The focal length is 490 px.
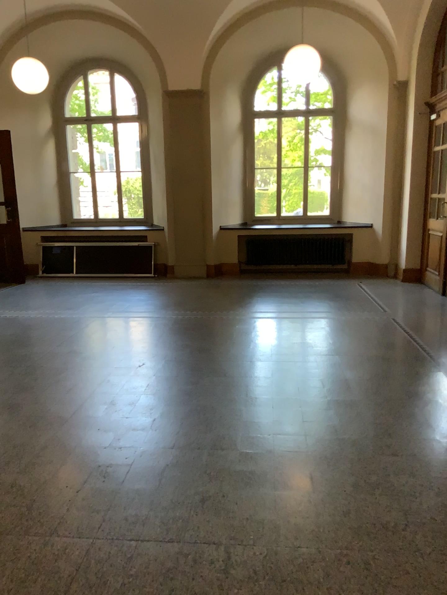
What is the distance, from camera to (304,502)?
2410 mm

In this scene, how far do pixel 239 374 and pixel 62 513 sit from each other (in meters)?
2.05

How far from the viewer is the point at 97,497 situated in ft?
8.12

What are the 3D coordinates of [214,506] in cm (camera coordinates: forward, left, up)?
(239, 4, -105)

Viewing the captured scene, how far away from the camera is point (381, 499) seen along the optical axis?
2.40m

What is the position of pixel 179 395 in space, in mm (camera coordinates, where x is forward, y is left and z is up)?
(3740, 328, -790)

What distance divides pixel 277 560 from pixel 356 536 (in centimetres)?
38

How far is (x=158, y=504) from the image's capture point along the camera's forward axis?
7.93 ft

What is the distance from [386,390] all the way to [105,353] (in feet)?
8.49

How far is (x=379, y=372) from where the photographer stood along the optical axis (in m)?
4.10

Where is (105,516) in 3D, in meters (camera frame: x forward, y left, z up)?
(2.33, 0.56, -1.06)

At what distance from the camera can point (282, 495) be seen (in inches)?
97.4

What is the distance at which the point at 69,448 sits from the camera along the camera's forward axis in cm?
296

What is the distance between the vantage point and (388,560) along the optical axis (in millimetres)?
2021

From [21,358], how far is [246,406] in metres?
2.36

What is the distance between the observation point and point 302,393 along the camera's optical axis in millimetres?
3729

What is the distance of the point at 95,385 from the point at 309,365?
182cm
